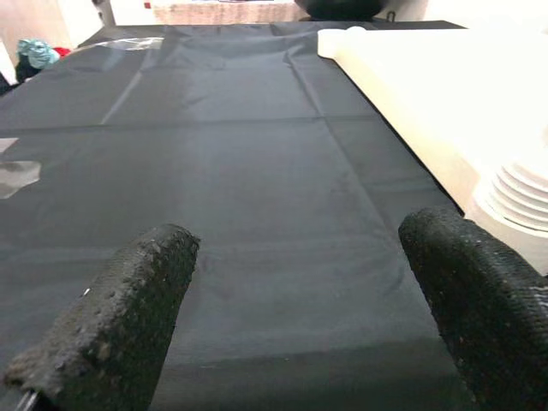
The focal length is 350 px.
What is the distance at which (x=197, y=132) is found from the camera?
0.413 metres

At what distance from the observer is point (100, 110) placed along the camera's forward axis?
464 millimetres

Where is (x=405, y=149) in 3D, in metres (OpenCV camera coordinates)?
(0.144, -0.062, 0.384)

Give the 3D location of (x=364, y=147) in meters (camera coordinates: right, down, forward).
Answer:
(0.099, -0.064, 0.388)

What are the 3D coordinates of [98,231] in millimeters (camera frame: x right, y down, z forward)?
(-139, 21, 270)

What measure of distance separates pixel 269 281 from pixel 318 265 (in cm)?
3.6

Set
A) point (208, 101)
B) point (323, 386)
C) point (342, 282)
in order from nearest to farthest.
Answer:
point (323, 386), point (342, 282), point (208, 101)

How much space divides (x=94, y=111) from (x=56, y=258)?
0.930 ft

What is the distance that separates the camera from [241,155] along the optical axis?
0.370 meters

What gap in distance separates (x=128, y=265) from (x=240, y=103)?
17.55 inches

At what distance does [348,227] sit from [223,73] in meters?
0.434

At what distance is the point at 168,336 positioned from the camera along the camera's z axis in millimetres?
79

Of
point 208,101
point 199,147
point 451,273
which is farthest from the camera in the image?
point 208,101

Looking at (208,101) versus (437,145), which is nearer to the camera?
(437,145)

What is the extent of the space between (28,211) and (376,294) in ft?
0.949

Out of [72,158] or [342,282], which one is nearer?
[342,282]

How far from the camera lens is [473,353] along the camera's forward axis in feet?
0.231

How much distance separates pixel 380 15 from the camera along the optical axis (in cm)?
101.0

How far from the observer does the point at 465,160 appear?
0.285 metres

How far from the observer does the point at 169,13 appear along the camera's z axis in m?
1.287

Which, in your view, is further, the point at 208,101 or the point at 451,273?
the point at 208,101

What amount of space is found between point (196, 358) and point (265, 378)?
0.130ft

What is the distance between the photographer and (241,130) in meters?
0.418
